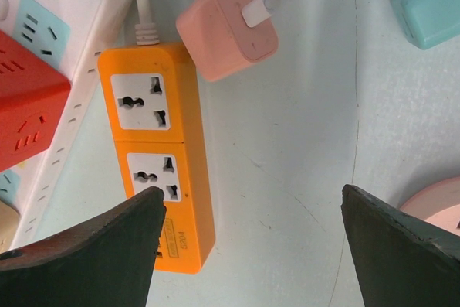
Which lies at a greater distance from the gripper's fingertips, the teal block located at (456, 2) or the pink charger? teal block
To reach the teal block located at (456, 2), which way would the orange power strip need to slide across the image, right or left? right
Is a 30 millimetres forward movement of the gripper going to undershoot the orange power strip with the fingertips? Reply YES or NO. YES.
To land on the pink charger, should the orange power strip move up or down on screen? up
